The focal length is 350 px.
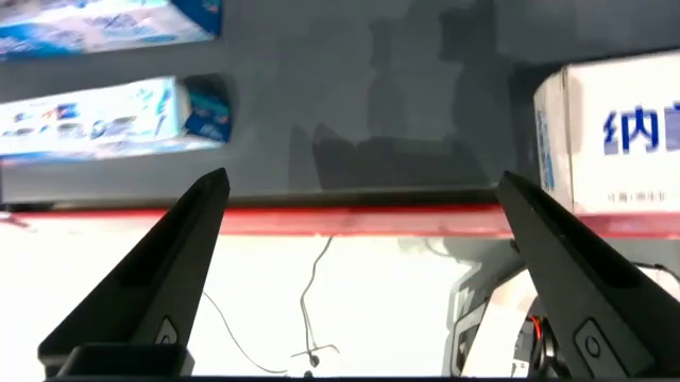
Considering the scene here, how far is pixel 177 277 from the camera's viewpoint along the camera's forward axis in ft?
0.294

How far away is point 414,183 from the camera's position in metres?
0.178

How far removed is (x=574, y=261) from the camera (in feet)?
0.269

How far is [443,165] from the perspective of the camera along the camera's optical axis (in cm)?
17.3

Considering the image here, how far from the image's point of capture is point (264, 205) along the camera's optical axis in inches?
8.16

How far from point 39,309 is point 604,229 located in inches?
72.49

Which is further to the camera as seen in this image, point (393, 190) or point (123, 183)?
point (123, 183)

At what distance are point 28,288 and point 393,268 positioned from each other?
1448 mm

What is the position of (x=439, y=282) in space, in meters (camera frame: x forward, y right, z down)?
(0.998, 0.288, 0.249)

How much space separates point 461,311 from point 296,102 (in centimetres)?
96.2

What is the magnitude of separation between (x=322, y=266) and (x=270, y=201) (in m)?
0.893

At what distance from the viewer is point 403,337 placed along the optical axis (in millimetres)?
1058

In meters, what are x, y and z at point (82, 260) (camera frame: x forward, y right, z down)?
(1.278, -0.962, 0.238)

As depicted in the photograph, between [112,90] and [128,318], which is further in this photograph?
[112,90]

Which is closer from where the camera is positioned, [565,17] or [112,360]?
[112,360]

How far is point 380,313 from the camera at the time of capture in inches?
41.76

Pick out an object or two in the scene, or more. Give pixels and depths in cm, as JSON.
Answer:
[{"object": "white box", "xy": [615, 134], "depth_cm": 12.2}]

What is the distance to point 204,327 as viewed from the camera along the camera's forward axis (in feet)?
4.033
